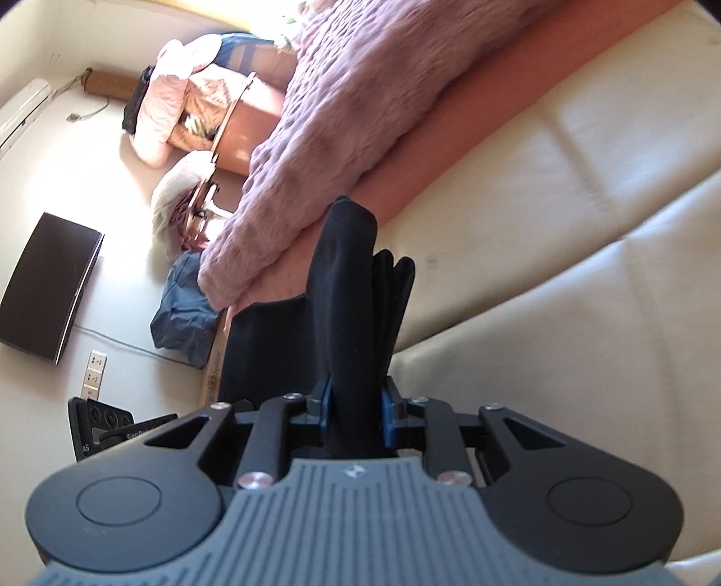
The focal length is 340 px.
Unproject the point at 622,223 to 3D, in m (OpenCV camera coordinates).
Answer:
(0.158, -0.049, 0.152)

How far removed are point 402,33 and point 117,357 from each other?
161.3 centimetres

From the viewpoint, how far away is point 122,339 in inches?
50.68

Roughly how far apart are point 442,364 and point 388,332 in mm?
115

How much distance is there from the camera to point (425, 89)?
0.292m

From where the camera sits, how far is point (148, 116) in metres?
1.368

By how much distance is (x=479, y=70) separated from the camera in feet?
0.881

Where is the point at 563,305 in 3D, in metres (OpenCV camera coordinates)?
(0.124, 0.000, 0.179)

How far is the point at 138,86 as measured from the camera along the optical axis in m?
1.312

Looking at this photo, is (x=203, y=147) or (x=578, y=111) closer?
(x=578, y=111)

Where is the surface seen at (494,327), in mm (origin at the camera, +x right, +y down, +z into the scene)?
(93, 16, 222)

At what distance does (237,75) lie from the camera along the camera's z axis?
154.1 centimetres

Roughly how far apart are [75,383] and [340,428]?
64.07 inches

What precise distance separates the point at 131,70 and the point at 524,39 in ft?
8.745

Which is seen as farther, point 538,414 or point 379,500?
point 538,414

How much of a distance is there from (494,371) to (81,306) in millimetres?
1728

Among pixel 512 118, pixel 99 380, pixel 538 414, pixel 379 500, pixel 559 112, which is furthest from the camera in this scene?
pixel 99 380

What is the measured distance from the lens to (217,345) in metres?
1.346

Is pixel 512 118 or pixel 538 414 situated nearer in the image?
pixel 538 414

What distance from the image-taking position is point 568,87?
0.200 metres

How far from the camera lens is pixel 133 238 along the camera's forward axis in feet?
4.850

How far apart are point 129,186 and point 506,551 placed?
2.173m

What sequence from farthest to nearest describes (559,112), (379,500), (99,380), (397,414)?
(99,380) → (559,112) → (397,414) → (379,500)
